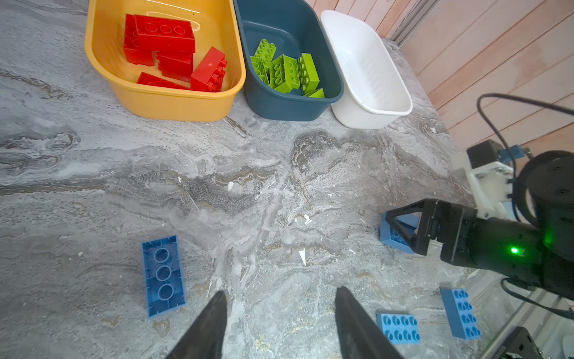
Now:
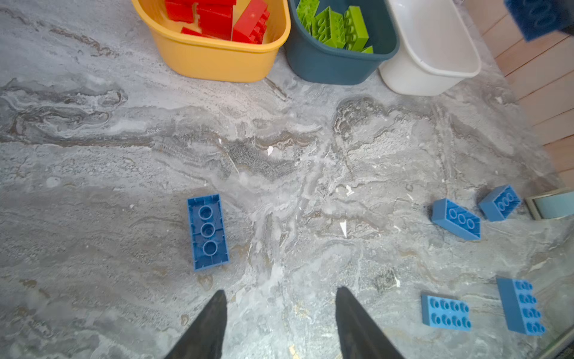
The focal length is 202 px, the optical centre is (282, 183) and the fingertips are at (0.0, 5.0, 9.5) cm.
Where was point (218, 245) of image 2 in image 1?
[175, 287]
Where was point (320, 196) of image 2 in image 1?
[279, 227]
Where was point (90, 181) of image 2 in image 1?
[32, 230]
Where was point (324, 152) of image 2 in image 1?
[283, 184]
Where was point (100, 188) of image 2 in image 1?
[44, 238]
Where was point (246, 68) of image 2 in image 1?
[205, 110]
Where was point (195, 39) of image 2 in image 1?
[151, 89]
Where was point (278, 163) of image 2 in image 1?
[238, 197]
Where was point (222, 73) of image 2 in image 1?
[181, 114]
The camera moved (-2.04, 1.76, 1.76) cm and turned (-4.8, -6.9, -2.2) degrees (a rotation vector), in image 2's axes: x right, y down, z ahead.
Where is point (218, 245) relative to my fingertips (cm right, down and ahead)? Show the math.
In image 1: (175, 287)
Lens distortion: small
Corrected for the turn = (175, 287) rotated by (4.8, 6.9, 2.2) degrees = (204, 258)
Parallax in x = 204 - 218 = -14 px
Pixels from centre = 204 - 282 = -78 px
Depth = (focal length × move right - pixels from centre × move ahead) / parallax = (202 × (-2.04) - (-78) × 1.76) / (-14) = (-412.08 - (-137.28)) / (-14) = -274.8 / (-14) = 19.6 cm
Right of the camera ≈ -6.1 cm
Down from the camera ≈ 5.6 cm
Offset = (right, down, depth) - fingertips = (-6.1, 5.6, 19.6) - (0.0, 5.0, 9.5) = (-6.1, 0.6, 10.1) cm
If I closed now, would that point be between the fingertips? no
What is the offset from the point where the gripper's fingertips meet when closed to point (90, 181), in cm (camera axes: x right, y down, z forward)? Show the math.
In image 1: (32, 230)
Lens distortion: small, but non-square pixels can throw off triangulation
Depth by eye ≈ 19.6 cm
Right of the camera = (x - centre x) × depth / focal length = (90 - 282) × 19.6 / 202 = -18.6 cm
Down from the camera = (y - centre y) × depth / focal length = (181 - 183) × 19.6 / 202 = -0.2 cm
Offset = (right, down, depth) - fingertips = (-18.6, -0.2, 19.6) - (0.0, 5.0, 9.5) = (-18.6, -5.2, 10.1) cm
If I closed now, would that point be between the fingertips? no
